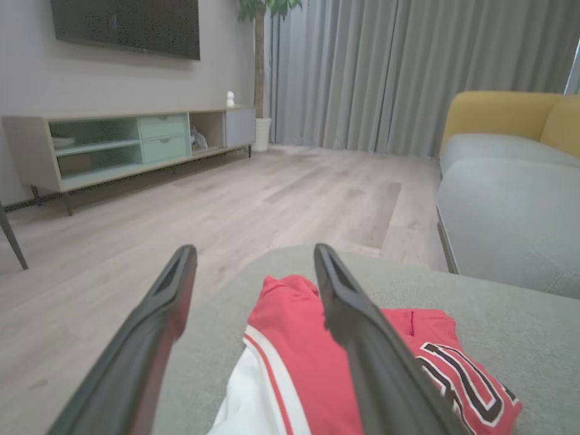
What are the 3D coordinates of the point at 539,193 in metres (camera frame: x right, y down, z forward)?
(0.673, -0.064, 0.863)

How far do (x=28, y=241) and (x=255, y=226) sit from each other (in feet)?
3.438

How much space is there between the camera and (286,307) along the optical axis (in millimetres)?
261

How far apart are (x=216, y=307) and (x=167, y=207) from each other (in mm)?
1455

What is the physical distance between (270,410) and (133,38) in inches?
93.58

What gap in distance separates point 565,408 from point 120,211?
5.805 ft

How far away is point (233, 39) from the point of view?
303.6 cm

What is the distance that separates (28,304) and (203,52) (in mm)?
2579

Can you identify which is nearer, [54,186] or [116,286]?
[116,286]

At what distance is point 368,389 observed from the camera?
0.072 metres

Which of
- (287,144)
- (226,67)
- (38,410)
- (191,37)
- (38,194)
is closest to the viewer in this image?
(38,410)

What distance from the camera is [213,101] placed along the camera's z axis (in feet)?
9.606

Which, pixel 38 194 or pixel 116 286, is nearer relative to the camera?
pixel 116 286

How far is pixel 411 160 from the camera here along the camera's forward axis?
3.253 m

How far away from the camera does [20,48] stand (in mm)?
1361

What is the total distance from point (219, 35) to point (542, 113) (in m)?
2.742

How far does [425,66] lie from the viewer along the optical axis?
3277mm

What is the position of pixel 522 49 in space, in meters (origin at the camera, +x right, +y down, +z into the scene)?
(2.151, -1.564, 2.963)

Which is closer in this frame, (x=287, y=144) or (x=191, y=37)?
(x=191, y=37)

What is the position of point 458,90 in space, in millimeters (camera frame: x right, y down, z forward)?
(1708, -1294, 3238)

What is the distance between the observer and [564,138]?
1954mm

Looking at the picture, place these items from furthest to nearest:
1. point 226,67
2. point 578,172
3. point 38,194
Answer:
point 226,67 > point 38,194 > point 578,172

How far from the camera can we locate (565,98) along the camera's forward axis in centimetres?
217.8
